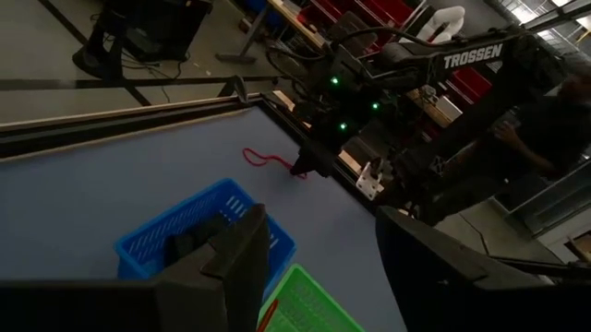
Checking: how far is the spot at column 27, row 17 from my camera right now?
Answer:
1.7 meters.
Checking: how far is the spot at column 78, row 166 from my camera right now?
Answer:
0.3 meters.
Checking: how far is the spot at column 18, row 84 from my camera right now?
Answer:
1.4 meters.
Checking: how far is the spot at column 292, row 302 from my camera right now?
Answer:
0.3 meters.
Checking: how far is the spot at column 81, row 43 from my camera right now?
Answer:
1.8 meters.
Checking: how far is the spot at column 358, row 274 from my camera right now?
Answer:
0.5 meters.
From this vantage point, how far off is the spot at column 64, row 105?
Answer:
1.4 meters.
